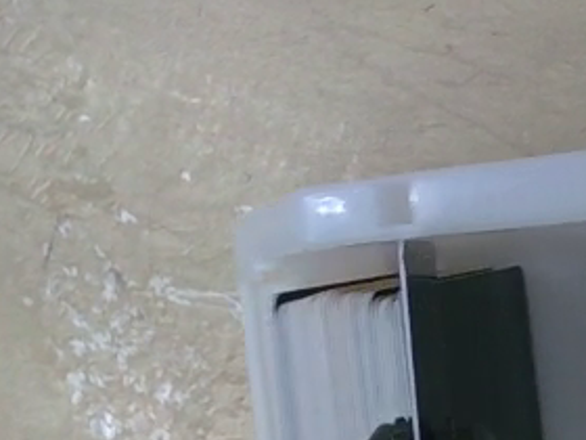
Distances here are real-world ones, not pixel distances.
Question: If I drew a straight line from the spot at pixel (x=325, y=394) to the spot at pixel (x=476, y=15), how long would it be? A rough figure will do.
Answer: 0.10 m

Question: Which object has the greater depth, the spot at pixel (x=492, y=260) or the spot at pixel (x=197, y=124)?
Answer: the spot at pixel (x=197, y=124)

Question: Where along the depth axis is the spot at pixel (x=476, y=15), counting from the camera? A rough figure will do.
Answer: 0.22 m

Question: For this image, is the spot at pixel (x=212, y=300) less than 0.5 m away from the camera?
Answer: yes

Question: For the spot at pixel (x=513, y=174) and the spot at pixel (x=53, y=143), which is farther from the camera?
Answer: the spot at pixel (x=53, y=143)

